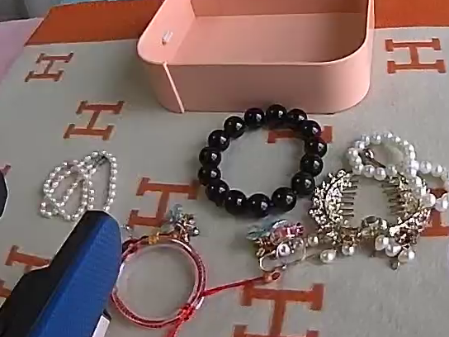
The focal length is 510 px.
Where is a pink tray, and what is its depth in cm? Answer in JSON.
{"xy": [231, 41], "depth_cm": 44.7}
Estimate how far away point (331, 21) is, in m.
0.443
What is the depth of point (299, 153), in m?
0.342
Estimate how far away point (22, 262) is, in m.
0.301
